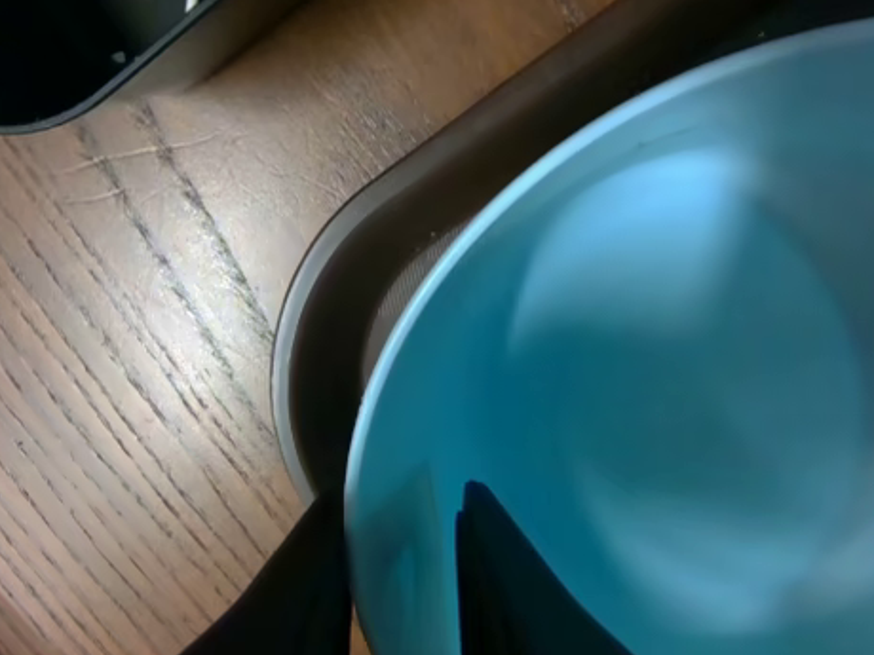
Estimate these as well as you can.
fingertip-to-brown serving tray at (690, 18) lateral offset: 5 centimetres to the right
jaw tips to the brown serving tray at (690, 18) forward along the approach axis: 3 centimetres
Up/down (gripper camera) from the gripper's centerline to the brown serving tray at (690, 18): up
